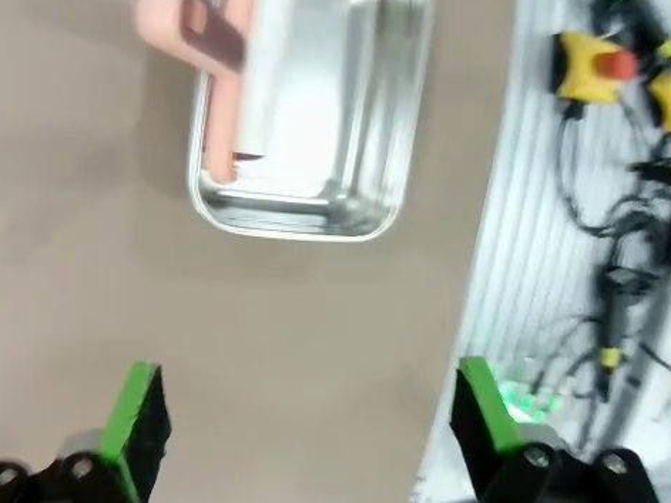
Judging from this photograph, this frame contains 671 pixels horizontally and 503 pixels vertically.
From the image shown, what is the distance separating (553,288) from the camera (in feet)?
2.23

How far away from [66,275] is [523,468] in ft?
0.96

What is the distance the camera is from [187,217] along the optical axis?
1.050ft

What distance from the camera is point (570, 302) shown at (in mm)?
704

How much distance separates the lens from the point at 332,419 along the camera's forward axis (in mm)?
410

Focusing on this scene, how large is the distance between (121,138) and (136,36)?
0.06m

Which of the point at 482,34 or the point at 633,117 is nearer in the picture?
the point at 482,34

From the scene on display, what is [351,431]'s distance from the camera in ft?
1.38

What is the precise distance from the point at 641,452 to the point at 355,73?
98.1cm

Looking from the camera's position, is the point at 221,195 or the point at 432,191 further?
the point at 432,191

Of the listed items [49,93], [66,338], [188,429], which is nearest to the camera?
[49,93]

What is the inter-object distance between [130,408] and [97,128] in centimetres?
22.3

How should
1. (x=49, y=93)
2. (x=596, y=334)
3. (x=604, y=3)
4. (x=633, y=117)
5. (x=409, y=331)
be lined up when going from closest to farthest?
(x=49, y=93)
(x=409, y=331)
(x=604, y=3)
(x=633, y=117)
(x=596, y=334)

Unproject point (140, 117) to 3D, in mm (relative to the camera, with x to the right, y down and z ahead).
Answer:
(-118, -81, 292)

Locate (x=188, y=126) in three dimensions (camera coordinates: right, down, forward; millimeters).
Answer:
(-90, -77, 305)

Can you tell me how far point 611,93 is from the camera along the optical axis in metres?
0.56

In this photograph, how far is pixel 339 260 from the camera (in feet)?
1.22

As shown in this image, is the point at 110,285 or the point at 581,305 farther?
the point at 581,305

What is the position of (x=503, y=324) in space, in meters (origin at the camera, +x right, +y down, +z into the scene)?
(0.221, 0.096, 0.655)

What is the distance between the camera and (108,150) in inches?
11.39

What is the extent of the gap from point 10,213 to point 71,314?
0.254ft

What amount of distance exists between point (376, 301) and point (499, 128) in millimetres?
168

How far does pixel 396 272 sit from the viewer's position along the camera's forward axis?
1.288 feet
